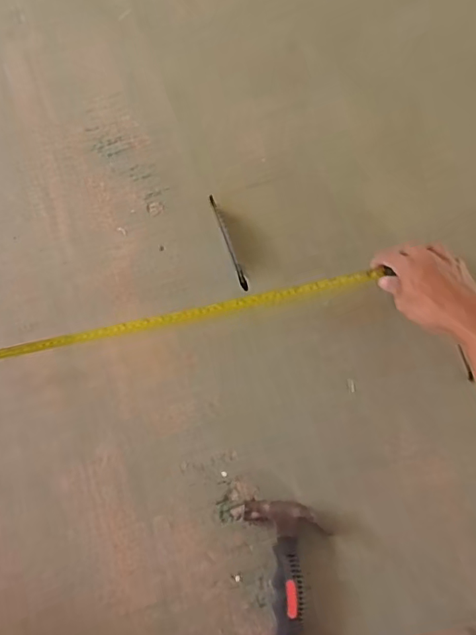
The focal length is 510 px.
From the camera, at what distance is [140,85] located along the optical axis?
799 millimetres

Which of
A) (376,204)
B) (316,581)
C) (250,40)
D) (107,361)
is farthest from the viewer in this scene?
(250,40)

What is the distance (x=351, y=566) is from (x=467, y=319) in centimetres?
30.6

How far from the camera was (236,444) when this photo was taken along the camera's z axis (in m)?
0.638

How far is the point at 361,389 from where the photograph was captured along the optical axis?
66.1 cm

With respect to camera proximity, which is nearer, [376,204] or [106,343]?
[106,343]

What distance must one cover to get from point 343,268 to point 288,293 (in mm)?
88

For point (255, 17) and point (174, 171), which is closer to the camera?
point (174, 171)

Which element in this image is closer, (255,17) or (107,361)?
(107,361)

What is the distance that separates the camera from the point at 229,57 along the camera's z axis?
0.829 meters

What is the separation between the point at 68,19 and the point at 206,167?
0.398 metres

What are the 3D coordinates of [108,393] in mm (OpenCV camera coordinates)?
(-168, 96, 648)

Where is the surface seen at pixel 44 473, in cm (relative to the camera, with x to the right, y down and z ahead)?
(-23.9, 19.0, 61.5)

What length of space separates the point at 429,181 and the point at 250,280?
316 mm

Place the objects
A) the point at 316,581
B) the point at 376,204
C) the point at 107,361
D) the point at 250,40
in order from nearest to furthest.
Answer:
the point at 316,581 < the point at 107,361 < the point at 376,204 < the point at 250,40

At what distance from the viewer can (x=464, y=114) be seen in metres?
0.779

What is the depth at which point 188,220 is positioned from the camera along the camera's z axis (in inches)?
28.89

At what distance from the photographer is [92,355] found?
653mm

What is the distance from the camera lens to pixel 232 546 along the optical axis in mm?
599

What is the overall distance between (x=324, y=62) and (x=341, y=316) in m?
0.437

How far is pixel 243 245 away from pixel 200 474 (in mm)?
315

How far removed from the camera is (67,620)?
56.9 centimetres

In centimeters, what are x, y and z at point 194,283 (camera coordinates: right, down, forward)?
(-6.3, -4.9, 70.2)
